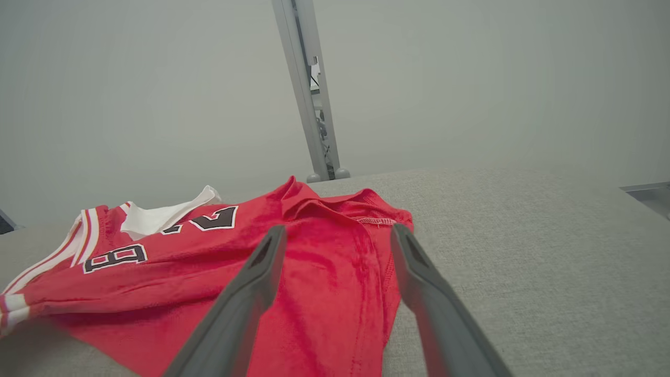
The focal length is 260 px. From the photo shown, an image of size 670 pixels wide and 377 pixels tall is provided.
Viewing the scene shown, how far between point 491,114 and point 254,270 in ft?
2.188

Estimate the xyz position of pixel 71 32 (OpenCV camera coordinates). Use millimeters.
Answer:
(-530, -360, 486)

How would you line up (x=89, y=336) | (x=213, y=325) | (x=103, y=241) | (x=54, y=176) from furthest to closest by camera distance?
(x=54, y=176), (x=103, y=241), (x=89, y=336), (x=213, y=325)

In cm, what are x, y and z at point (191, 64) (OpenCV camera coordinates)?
(-29.7, -30.6, 53.0)

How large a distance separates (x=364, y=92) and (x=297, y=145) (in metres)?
0.198

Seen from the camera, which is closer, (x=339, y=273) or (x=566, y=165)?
(x=339, y=273)

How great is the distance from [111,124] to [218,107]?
0.262 metres

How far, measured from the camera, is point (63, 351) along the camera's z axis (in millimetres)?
195

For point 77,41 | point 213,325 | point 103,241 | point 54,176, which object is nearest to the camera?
point 213,325

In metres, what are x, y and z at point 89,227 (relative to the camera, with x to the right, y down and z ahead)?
(-0.302, 0.021, 0.310)

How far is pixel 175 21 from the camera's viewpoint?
1.604ft

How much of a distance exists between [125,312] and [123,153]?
0.587m

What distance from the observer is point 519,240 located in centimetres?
22.4

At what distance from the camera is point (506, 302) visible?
0.590 feet

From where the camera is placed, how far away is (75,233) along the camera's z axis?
0.317 meters

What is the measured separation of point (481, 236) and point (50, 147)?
3.073 ft

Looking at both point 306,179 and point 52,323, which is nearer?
point 52,323

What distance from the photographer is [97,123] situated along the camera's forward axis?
23.07 inches

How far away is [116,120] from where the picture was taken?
0.584 metres

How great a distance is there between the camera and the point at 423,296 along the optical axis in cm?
7.7

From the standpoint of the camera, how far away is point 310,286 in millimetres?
209

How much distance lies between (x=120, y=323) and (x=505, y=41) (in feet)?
2.400
